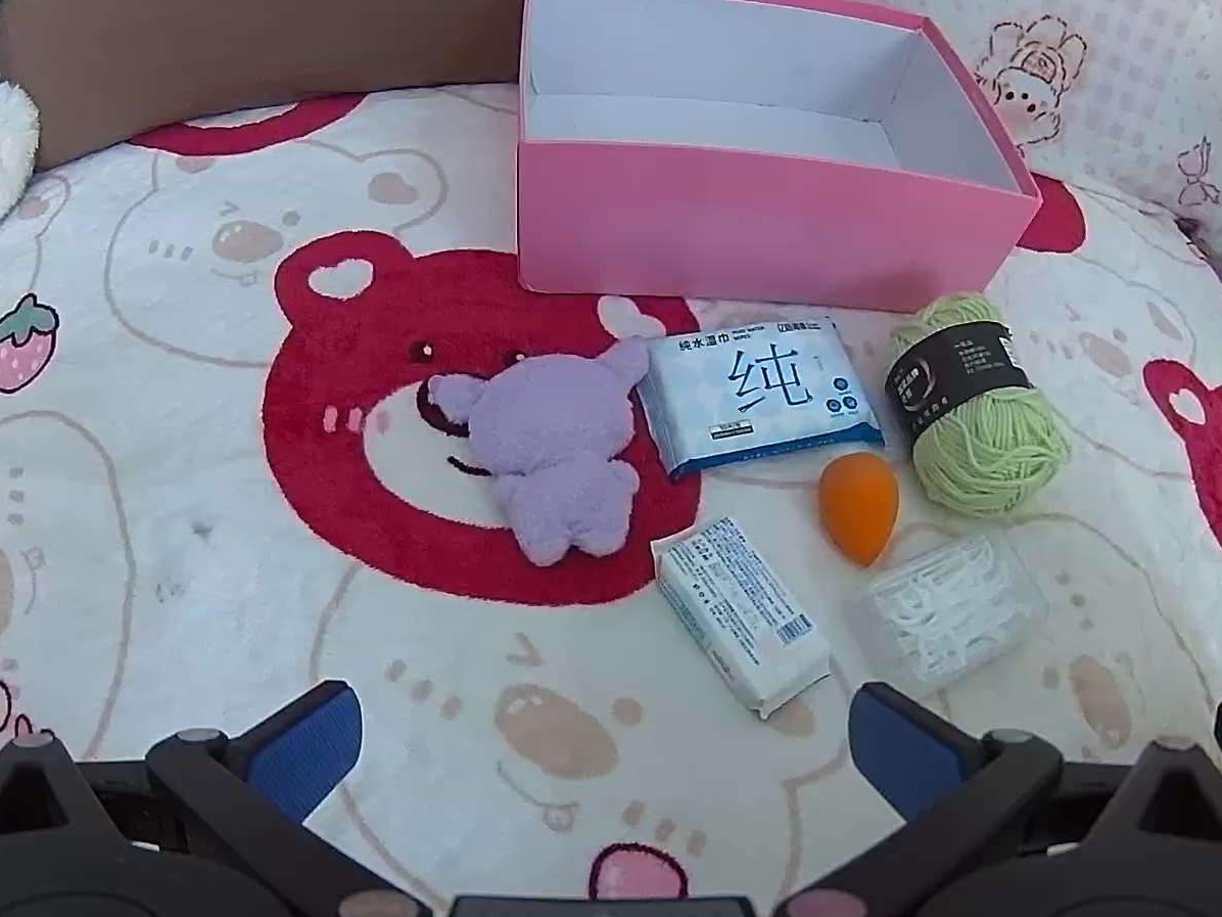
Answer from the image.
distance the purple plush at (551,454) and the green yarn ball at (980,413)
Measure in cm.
20.6 centimeters
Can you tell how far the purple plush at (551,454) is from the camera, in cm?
34.0 centimeters
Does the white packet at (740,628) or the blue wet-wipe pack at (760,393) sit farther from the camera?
The blue wet-wipe pack
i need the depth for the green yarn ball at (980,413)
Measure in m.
0.333 meters
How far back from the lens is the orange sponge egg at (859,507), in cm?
34.6 centimeters
